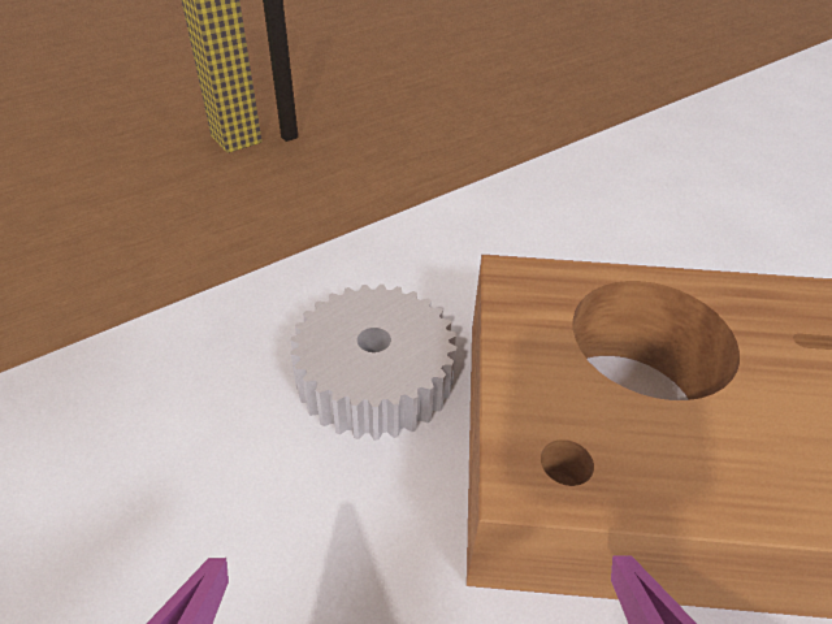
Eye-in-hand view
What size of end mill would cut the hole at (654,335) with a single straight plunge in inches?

2.0 inches

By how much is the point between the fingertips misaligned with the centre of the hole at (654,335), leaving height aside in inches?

4.3 inches

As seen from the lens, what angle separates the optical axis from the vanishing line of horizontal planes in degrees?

45 degrees

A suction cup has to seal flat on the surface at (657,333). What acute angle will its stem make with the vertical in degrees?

90 degrees

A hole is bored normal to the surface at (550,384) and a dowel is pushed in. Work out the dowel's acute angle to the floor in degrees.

90 degrees

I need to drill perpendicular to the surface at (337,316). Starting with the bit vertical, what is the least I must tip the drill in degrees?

0 degrees

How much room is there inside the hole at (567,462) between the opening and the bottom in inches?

0.6 inches

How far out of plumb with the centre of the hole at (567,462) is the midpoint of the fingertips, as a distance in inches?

2.1 inches

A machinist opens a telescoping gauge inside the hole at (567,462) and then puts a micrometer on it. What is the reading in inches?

0.5 inches

